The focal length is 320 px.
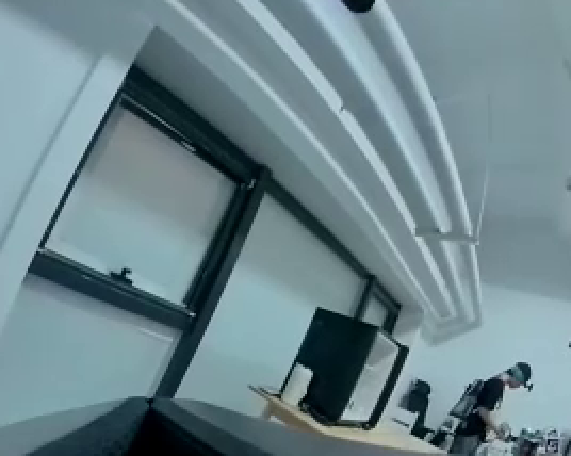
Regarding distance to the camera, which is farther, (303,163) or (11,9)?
(303,163)

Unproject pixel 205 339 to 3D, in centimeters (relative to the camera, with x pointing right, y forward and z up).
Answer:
(-37.0, 155.7, -56.5)

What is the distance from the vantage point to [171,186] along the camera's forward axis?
134.8 centimetres

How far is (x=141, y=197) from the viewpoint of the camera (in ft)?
4.065

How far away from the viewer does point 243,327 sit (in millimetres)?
1768

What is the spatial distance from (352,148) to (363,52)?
1.842ft

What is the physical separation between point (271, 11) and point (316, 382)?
148.8cm

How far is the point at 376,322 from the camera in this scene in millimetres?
3263

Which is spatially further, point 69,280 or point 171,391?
point 171,391

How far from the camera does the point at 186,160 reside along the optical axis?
1394 mm

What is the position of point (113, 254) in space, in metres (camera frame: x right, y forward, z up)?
(-0.668, 1.164, -0.107)

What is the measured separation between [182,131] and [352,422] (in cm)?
153.9

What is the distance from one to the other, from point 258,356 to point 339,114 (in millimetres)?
1387

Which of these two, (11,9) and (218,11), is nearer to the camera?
(11,9)

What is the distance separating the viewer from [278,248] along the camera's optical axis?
1920 mm

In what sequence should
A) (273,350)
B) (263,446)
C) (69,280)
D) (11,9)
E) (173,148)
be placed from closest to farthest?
(263,446), (11,9), (69,280), (173,148), (273,350)

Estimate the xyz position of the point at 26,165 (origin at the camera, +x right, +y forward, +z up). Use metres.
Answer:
(-0.645, 0.644, 0.178)

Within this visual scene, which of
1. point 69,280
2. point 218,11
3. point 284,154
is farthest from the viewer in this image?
point 284,154

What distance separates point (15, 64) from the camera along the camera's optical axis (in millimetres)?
591

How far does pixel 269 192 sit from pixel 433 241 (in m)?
1.266

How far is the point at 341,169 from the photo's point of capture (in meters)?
1.833

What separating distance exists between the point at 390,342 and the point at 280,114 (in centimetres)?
115.7

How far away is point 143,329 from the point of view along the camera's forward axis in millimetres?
1282
